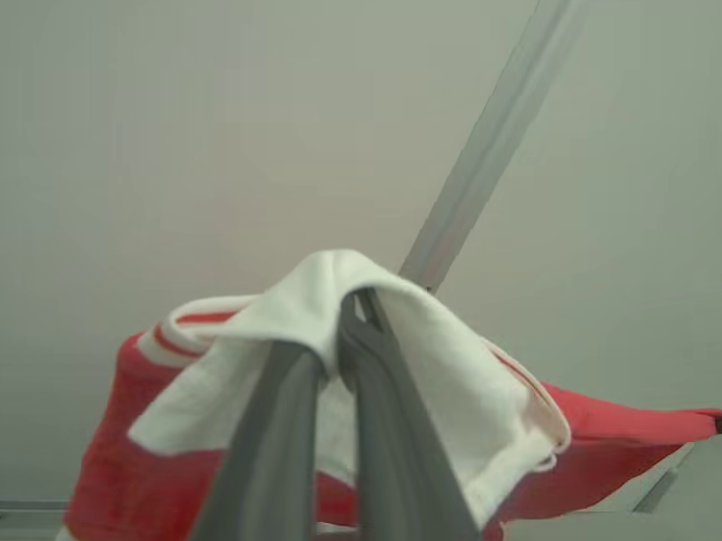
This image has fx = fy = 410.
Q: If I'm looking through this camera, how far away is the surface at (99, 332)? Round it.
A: approximately 43 cm
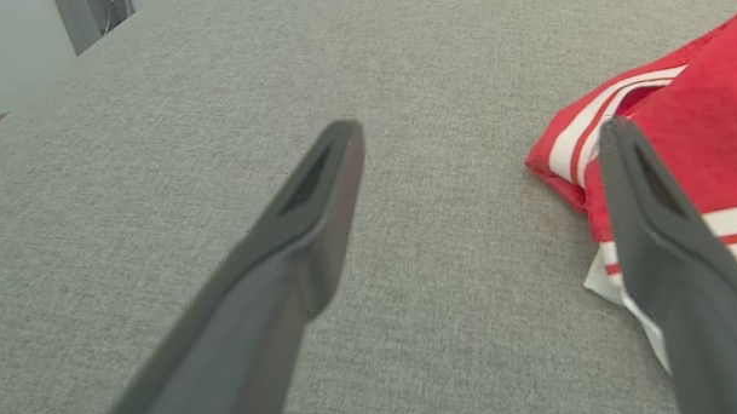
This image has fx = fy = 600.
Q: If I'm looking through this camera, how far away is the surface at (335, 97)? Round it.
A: approximately 31 cm
